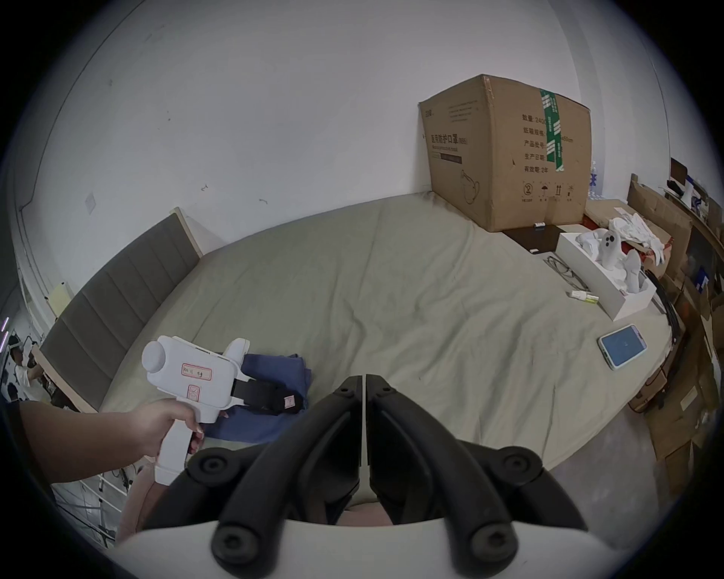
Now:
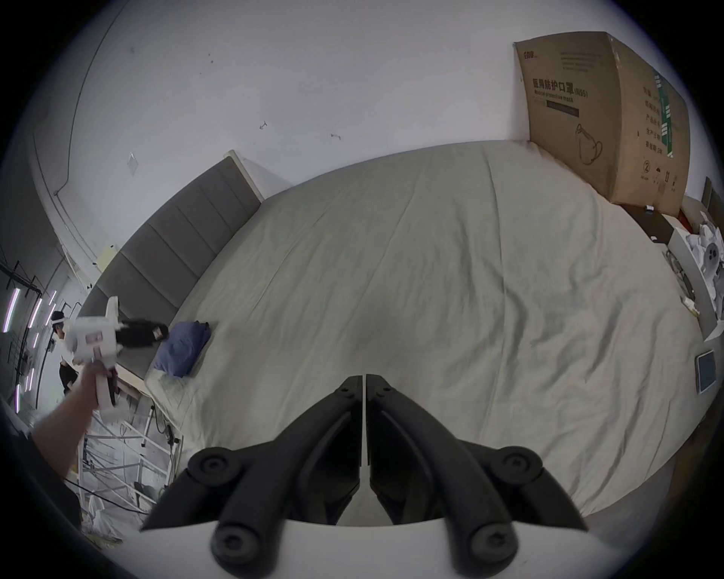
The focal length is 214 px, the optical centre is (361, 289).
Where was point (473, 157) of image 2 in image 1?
[371, 214]
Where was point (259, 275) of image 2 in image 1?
[193, 322]
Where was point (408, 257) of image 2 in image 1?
[293, 304]
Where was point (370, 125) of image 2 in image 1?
[291, 190]
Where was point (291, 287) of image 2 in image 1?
[214, 330]
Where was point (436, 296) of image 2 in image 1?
[305, 329]
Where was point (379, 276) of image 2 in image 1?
[272, 319]
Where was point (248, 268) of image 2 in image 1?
[185, 317]
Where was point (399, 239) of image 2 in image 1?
[291, 291]
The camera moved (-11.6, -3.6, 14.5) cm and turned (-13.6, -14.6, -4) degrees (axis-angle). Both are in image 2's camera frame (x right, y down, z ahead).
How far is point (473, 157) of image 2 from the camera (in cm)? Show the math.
In image 1: (371, 214)
Lens distortion: too large to triangulate
Estimated depth: about 59.7 cm
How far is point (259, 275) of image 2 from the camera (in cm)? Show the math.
In image 1: (193, 322)
Lens distortion: too large to triangulate
Estimated depth: about 53.0 cm
